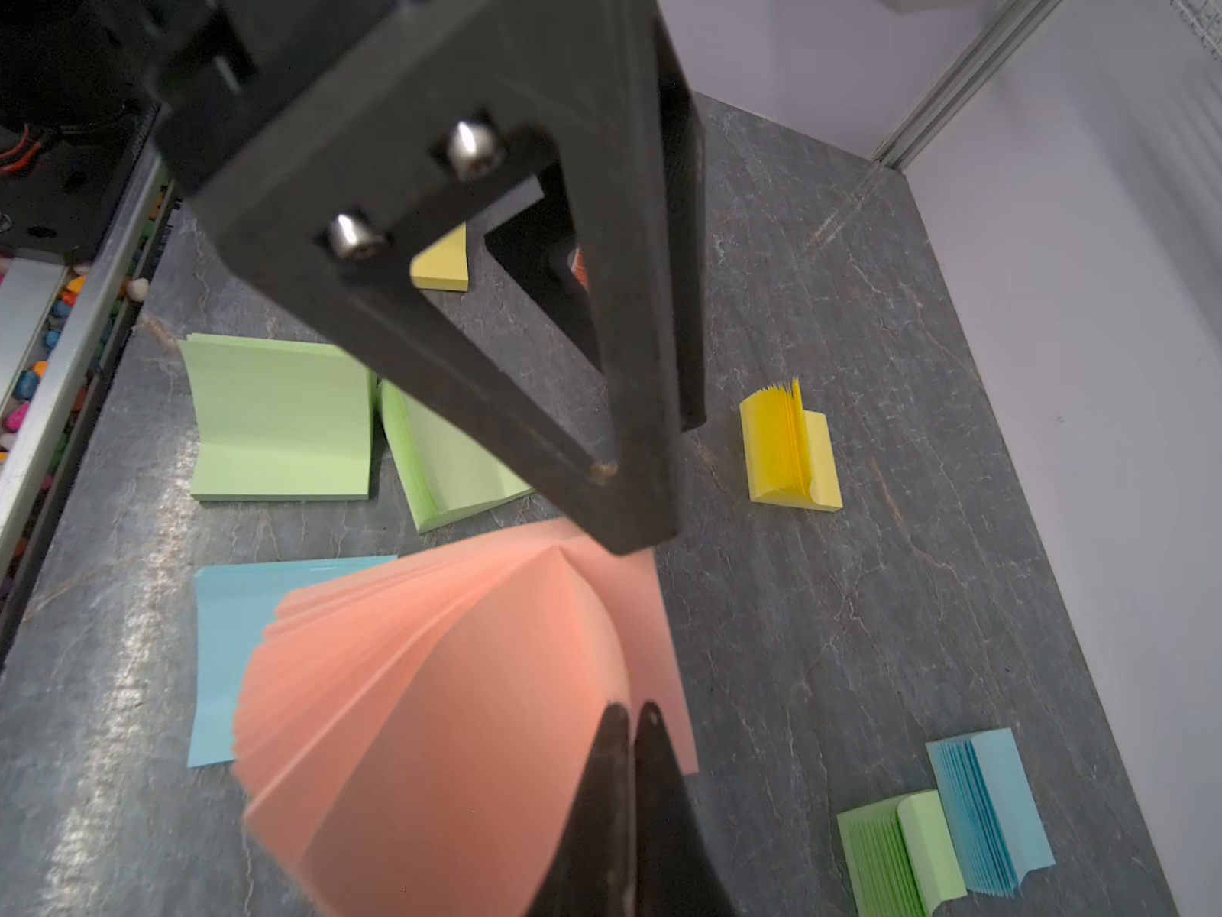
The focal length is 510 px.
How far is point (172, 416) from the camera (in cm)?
26.4
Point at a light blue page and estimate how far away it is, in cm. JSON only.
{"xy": [240, 594], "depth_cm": 23.6}
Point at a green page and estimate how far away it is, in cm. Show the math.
Position in the image: (281, 396)
Opposite edges: (276, 341), (278, 498)
Apparent size = √((278 − 276)² + (498 − 341)²) = 157 px
Physical size ≈ 7.4 cm
Depth = focal length × physical size / apparent size = 510 × 7.4 / 157 = 24.0 cm
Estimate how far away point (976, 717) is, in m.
0.383
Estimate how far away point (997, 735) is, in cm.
37.0
